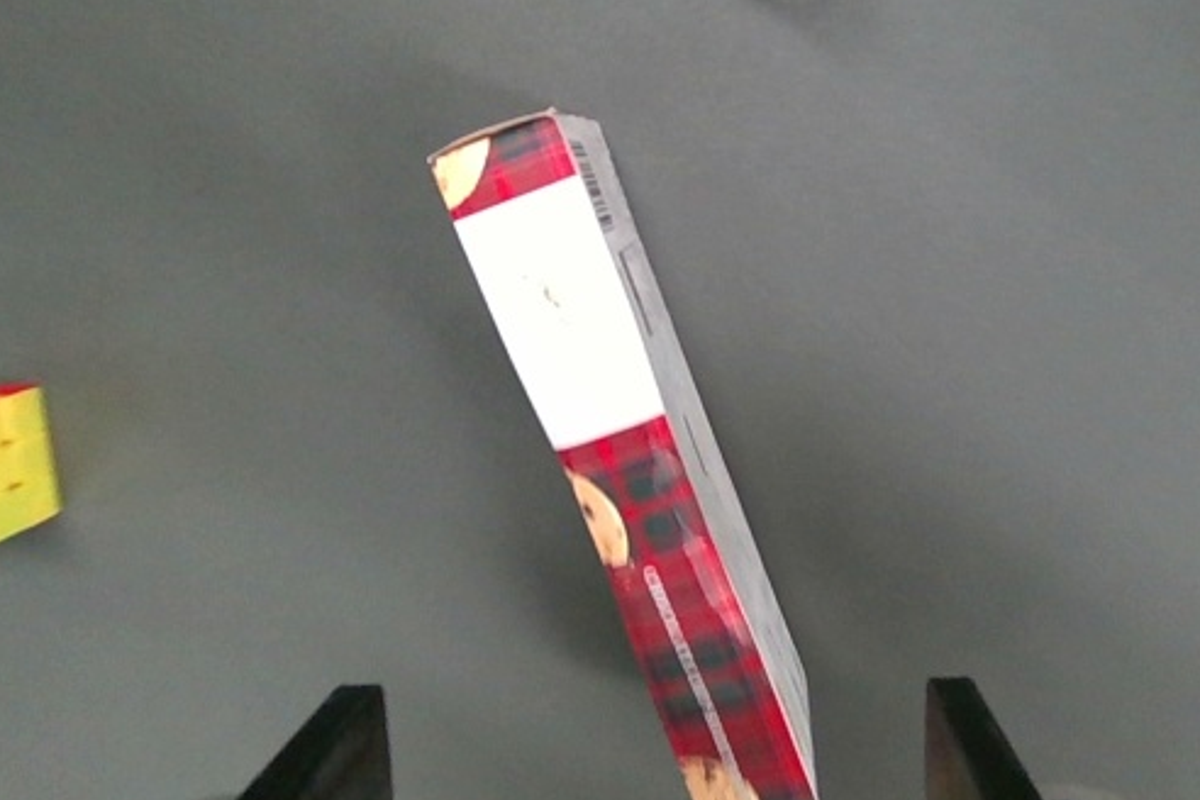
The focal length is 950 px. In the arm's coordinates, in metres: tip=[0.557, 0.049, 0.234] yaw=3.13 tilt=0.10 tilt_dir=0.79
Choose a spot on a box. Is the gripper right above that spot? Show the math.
Box: pixel (625, 474)
Going straight down, the gripper lands at: (720, 400)
Error right in the image ≈ -0.022 m
Error up in the image ≈ 0.000 m
Image right, in the arm's axes = (cos(yaw), sin(yaw)) = (cos(3.13), sin(3.13)) = (-1.000, 0.012)
Image up, in the arm's axes = (-sin(yaw), cos(yaw)) = (-0.012, -1.000)
Move = error right × image right + error up × image up = -0.022 × (-1.000, 0.012) + 0.000 × (-0.012, -1.000) = (0.022, 0.000) m
New position = tip + move = (0.557, 0.049) + (0.022, 0.000) = (0.579, 0.049) m
Length of the move = √(0.022² + 0.000²) = 0.022 m
Lined up (within 0.02 m)? 0.022 ≥ 0.02, so no
